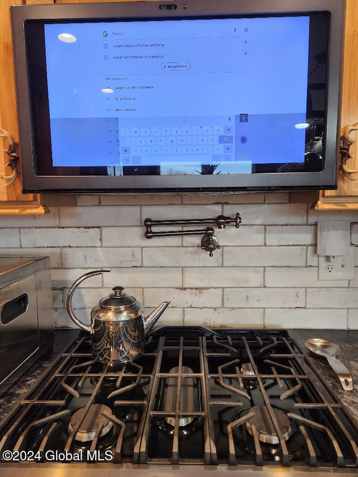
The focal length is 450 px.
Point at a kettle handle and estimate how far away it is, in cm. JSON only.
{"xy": [70, 300], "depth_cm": 139.3}
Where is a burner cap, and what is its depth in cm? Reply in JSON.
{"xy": [268, 425], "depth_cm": 105.3}
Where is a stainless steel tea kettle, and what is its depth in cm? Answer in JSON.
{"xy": [116, 324], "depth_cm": 128.7}
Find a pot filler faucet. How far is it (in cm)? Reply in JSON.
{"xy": [207, 232], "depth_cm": 152.2}
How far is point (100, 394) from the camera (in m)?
1.206
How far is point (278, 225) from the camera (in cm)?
154.9
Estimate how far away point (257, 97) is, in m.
1.192
